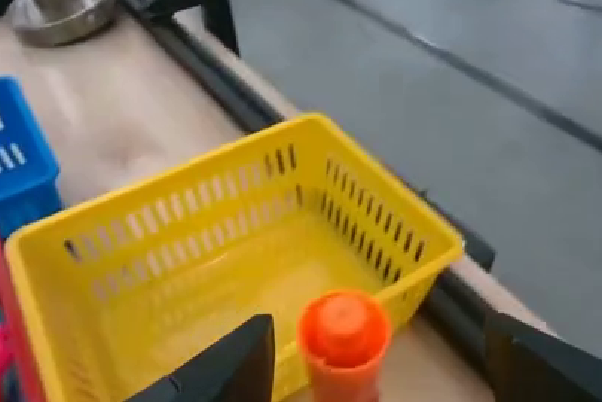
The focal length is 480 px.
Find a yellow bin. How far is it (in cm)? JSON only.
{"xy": [280, 221], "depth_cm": 26.5}
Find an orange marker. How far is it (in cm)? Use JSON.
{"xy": [342, 323], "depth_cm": 9.2}
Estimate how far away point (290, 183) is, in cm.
25.8
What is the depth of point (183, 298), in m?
0.238
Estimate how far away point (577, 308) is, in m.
1.231
